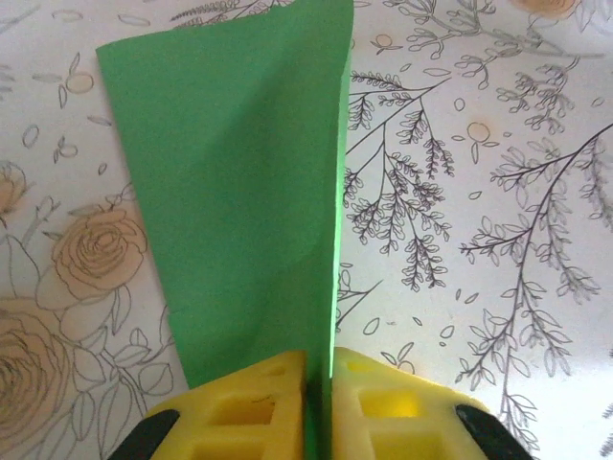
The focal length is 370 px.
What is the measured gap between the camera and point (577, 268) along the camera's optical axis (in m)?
0.13

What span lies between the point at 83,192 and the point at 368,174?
0.09m

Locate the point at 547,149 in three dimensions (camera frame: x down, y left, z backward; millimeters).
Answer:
(-32, -92, -143)

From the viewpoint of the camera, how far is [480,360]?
0.366 ft

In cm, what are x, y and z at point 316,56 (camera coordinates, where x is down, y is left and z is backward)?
(-6.5, -0.3, -13.9)

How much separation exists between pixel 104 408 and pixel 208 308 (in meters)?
0.04

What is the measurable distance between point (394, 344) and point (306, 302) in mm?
29

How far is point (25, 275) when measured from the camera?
0.353 feet

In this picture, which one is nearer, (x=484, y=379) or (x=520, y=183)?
(x=484, y=379)

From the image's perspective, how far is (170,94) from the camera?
13.2 cm

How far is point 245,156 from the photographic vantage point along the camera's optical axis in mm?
126

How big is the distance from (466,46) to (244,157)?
11.0cm

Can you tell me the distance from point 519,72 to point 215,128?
5.06 inches

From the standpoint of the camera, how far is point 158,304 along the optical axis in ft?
0.36

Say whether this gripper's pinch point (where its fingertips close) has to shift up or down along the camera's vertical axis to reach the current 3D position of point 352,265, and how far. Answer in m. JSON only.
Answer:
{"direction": "up", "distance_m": 0.023}

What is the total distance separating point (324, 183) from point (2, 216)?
0.10m

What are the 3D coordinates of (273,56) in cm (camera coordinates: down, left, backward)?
(-6.6, 1.4, -14.0)

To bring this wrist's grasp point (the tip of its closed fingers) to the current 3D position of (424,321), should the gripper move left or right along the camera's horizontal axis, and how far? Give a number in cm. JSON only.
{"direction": "right", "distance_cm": 3.4}

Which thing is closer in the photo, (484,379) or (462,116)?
(484,379)

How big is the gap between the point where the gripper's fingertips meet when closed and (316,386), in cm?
1.1

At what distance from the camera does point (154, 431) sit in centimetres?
5.8

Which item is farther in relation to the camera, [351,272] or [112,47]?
[112,47]

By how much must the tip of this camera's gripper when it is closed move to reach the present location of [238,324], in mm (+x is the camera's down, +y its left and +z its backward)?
(-7, 23, -14)

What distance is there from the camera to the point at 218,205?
0.12 metres

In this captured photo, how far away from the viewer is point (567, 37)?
0.549 ft
